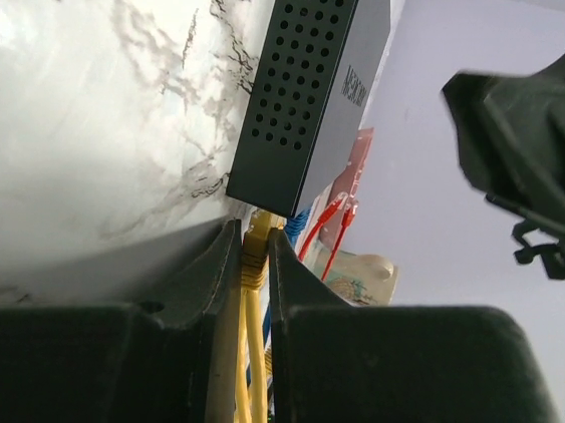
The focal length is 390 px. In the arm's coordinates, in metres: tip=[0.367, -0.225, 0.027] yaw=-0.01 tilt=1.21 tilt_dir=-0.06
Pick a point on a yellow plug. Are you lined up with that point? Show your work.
Yellow plug: pixel (254, 248)
Spot straight below the gripper: (229, 226)
Gap right in the image ~ -0.009 m, after correcting for the viewing angle (in raw pixels, the point is right of the landing spot)
Gap up in the image ~ 0.007 m, after correcting for the viewing angle (in raw pixels, the point is below the landing spot)
Image right, in the arm's axes = (cos(yaw), sin(yaw)) = (cos(-0.01), sin(-0.01)) = (1.000, -0.010)
Image up, in the arm's axes = (-sin(yaw), cos(yaw)) = (0.010, 1.000)
Move = gap right * image right + gap up * image up = -0.009 * (1.000, -0.010) + 0.007 * (0.010, 1.000) = (-0.009, 0.007) m
Target = tip + move = (0.367, -0.225) + (-0.009, 0.007) = (0.358, -0.218) m
Distance to move = sqrt((-0.009)**2 + 0.007**2) = 0.011 m
Lined up (within 0.02 m)? 0.011 < 0.02, so yes
